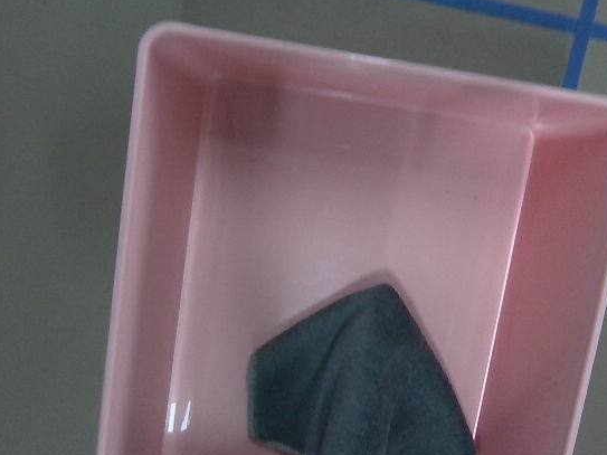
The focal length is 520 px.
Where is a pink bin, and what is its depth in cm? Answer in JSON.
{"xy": [302, 176], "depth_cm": 34.8}
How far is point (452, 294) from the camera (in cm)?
36.4
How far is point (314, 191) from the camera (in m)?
0.350
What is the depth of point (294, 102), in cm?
34.2
